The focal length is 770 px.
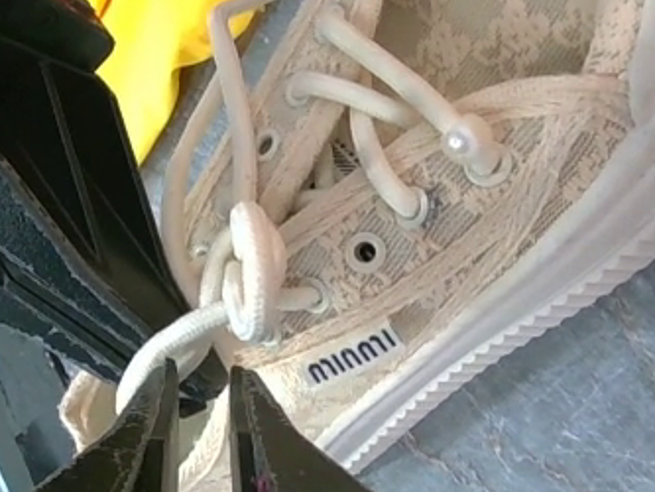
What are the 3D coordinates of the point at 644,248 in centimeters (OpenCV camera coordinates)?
(6.7, 0.1, 17.7)

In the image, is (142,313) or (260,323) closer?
(260,323)

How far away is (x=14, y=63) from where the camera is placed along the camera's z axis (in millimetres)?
154

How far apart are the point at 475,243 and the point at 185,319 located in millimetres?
61

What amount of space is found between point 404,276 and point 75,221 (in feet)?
0.23

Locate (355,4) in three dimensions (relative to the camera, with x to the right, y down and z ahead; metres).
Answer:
(0.005, -0.052, 0.171)

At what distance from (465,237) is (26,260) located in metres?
0.09

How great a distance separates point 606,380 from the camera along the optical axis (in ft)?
0.67

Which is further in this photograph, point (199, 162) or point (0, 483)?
point (0, 483)

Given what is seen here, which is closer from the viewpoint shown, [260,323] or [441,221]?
[260,323]

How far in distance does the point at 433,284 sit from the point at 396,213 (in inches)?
0.70

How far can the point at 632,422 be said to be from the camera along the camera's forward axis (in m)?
0.20

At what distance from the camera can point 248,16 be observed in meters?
0.26

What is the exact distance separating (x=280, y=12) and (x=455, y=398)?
13.7cm

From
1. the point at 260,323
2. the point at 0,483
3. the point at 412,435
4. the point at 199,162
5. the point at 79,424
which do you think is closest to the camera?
the point at 260,323

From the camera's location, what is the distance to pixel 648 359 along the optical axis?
0.20 meters

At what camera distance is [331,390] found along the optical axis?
184mm

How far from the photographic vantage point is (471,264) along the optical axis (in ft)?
0.55

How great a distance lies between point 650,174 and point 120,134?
11.2 centimetres

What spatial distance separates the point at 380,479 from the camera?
0.26 m

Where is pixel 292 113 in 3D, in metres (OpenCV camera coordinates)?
(-0.009, -0.031, 0.181)

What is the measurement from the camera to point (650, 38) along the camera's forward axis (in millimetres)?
140

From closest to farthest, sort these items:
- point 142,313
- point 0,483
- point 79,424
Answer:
1. point 142,313
2. point 79,424
3. point 0,483
